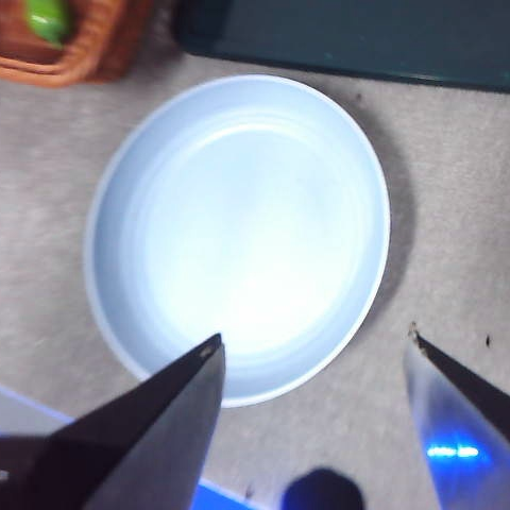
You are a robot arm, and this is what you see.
(1) Am I closer to the pepper or to the light-blue plate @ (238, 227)?
Solution: light-blue plate
(2) To grab the dark green flat tray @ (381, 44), do I steer left or right?
Solution: right
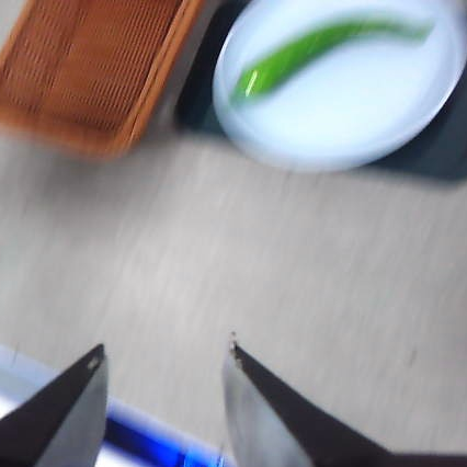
(3) To grab the pepper @ (322, 45), do I steer left or right?
Solution: right
